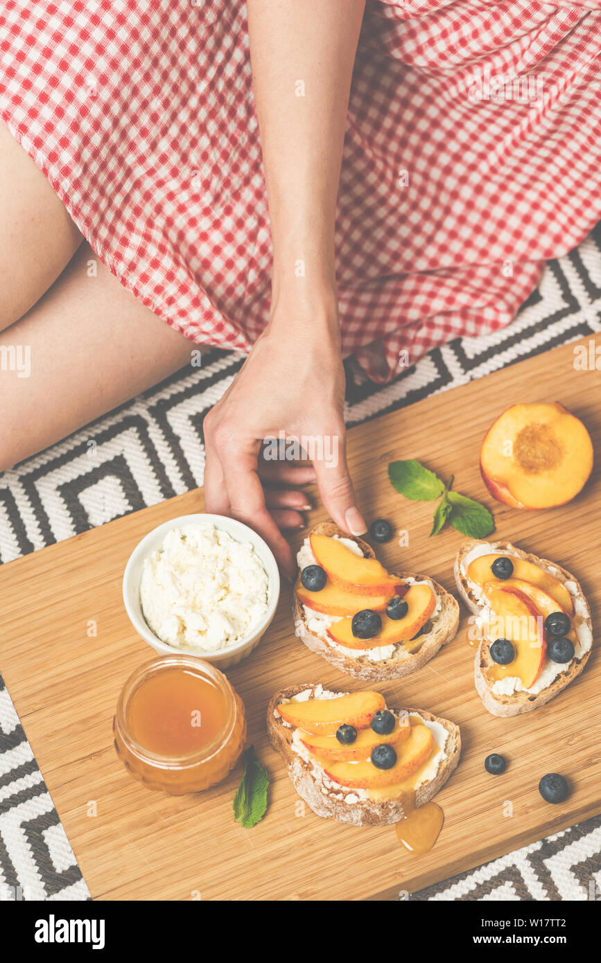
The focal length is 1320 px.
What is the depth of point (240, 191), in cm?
88.3
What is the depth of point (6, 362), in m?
0.865
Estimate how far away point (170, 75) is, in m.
0.821
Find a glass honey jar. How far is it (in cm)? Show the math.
Pixel: (179, 724)
Edges: (168, 656), (190, 792)
Apparent span = sqrt((190 - 168)**2 + (792 - 656)**2) = 138 px
Actual span ~ 8.0 cm
Depth = focal length * actual span / apparent span = 1320 * 8.0 / 138 = 76.5 cm
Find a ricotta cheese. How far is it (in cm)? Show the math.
Pixel: (203, 589)
Edges: (141, 596), (267, 582)
Apparent span = sqrt((267 - 141)**2 + (596 - 582)**2) = 127 px
Actual span ~ 7.7 cm
Depth = focal length * actual span / apparent span = 1320 * 7.7 / 127 = 80.0 cm
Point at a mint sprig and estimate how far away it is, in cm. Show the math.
Pixel: (448, 501)
Edges: (389, 464), (489, 533)
Apparent span = sqrt((489 - 389)**2 + (533 - 464)**2) = 121 px
Actual span ~ 8.0 cm
Depth = focal length * actual span / apparent span = 1320 * 8.0 / 121 = 87.3 cm
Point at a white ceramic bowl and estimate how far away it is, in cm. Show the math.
Pixel: (156, 544)
Edges: (125, 567), (276, 607)
Apparent span = sqrt((276 - 125)**2 + (607 - 567)**2) = 156 px
Actual span ~ 9.5 cm
Depth = focal length * actual span / apparent span = 1320 * 9.5 / 156 = 80.4 cm
